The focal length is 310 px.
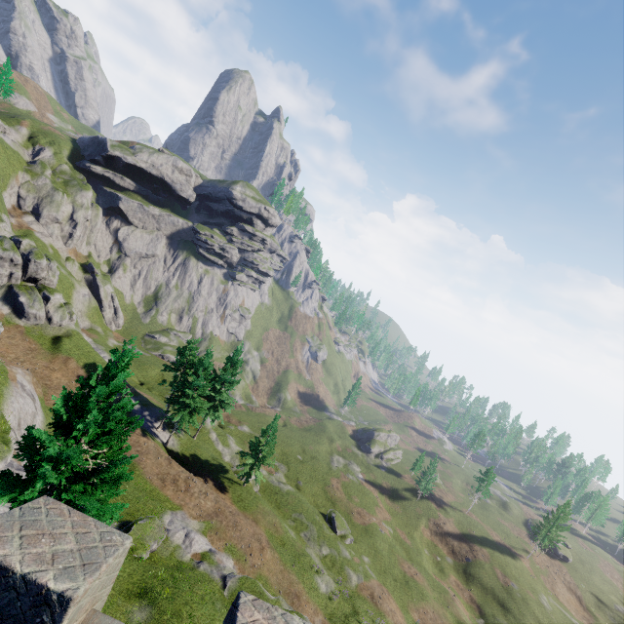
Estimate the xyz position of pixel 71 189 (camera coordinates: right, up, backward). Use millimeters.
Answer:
(-47832, 24352, -62094)

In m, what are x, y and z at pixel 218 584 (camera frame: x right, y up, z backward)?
(-6.97, -20.40, -23.36)

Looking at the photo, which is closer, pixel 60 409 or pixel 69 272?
pixel 60 409

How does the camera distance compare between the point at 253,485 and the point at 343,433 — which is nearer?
the point at 253,485

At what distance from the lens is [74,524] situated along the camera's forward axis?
395 cm

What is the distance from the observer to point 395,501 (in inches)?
2532

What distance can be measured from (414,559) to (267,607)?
6194 cm

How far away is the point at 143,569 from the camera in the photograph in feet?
67.2

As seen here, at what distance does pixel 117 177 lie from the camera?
7106cm

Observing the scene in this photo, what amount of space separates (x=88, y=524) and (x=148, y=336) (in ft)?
237

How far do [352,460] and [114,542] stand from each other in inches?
2921

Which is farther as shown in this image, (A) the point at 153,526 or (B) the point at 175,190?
(B) the point at 175,190

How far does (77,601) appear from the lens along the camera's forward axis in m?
3.06

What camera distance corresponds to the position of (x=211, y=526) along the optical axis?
30.7 m

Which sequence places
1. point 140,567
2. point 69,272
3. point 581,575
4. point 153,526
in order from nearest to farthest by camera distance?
point 140,567 < point 153,526 < point 69,272 < point 581,575

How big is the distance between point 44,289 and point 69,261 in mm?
22978

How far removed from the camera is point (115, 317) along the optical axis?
63.0 m

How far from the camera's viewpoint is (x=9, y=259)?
121ft

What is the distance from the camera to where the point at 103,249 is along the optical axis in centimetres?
6875

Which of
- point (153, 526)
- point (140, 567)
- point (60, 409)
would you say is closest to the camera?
point (60, 409)

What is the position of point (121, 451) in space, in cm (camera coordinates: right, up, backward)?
(-828, -607, -1355)

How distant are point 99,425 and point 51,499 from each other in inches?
342

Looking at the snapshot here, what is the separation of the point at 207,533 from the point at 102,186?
247ft
